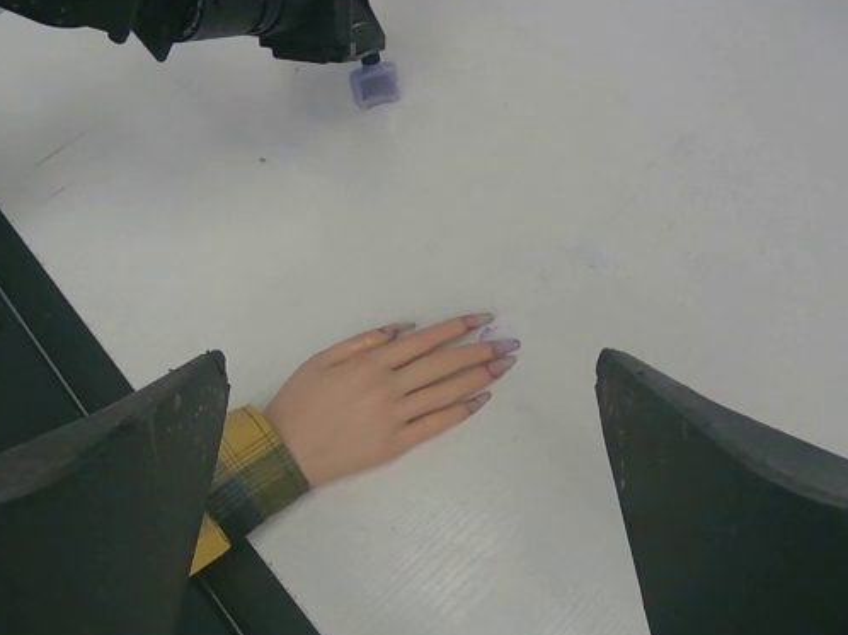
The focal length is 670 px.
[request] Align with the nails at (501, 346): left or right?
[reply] Right
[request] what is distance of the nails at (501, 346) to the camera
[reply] 18 inches
